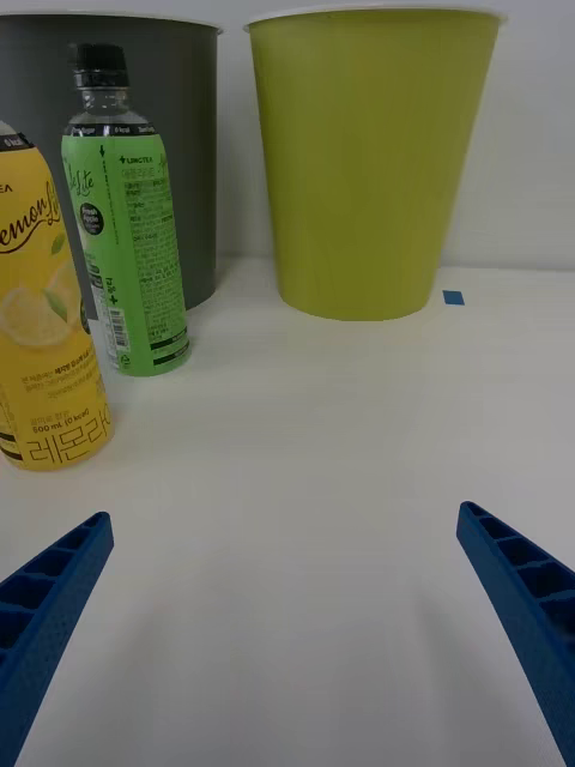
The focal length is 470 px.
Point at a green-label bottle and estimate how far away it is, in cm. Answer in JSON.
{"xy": [125, 234], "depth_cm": 29.5}
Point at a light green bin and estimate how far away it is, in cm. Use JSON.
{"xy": [367, 156], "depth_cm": 35.2}
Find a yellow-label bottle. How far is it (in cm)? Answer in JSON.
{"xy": [44, 334], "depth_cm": 22.7}
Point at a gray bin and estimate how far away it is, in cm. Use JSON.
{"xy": [180, 132], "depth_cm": 37.5}
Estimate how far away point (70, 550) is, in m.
0.125
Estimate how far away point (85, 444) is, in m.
0.271
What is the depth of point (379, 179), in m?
0.362
